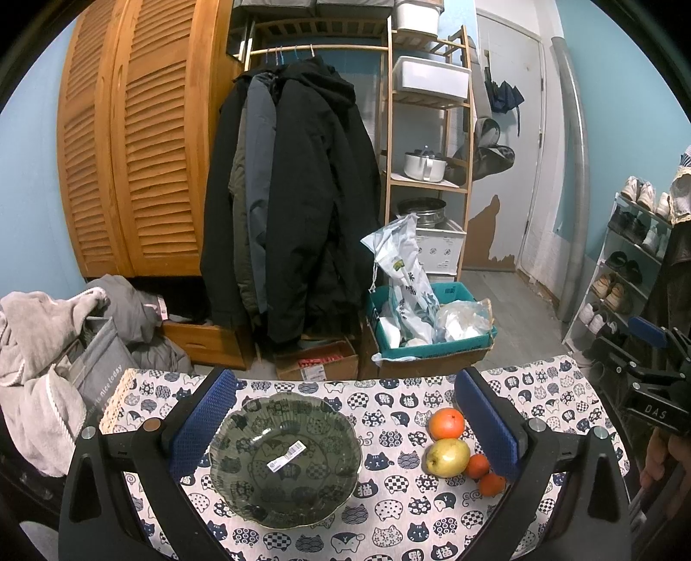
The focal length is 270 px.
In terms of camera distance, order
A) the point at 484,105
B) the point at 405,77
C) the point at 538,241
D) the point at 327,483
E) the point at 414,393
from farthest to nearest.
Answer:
the point at 538,241, the point at 484,105, the point at 405,77, the point at 414,393, the point at 327,483

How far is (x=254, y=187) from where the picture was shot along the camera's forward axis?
1.827ft

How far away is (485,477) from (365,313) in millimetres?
569

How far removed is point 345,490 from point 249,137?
0.73m

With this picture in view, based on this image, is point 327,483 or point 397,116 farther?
point 397,116

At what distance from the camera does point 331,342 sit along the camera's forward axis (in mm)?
941

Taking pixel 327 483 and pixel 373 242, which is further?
pixel 373 242

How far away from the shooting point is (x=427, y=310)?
2.292 feet

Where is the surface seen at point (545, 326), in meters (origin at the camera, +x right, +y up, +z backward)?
(1.216, -0.215, -1.253)

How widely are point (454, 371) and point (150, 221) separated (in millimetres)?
1050

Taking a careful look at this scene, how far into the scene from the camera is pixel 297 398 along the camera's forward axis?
44.5 centimetres

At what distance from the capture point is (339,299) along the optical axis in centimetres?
76.1

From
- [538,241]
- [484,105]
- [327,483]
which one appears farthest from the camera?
[538,241]

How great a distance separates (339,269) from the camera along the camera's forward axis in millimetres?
734

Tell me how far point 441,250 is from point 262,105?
713 millimetres

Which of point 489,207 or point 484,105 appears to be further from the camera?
point 489,207

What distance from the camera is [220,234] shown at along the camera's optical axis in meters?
0.61

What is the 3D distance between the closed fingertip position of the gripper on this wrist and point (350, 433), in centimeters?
30.9

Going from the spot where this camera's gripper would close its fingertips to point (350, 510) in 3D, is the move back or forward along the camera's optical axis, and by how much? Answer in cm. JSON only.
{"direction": "forward", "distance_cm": 16.6}

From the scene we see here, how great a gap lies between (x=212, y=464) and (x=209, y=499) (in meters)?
0.07

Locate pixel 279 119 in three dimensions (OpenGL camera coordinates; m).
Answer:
(-0.151, 0.405, -0.517)

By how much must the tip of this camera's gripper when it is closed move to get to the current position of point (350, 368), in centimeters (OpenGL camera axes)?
(2.5, -22.7, -74.2)

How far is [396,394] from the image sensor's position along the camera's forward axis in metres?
0.49

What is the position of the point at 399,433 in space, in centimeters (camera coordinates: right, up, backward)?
(9.7, -24.6, -40.6)

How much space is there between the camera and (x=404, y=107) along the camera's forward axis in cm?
88.3

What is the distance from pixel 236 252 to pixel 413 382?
50.9 cm

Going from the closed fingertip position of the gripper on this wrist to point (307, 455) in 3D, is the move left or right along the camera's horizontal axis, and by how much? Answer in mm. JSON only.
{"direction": "left", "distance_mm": 61}
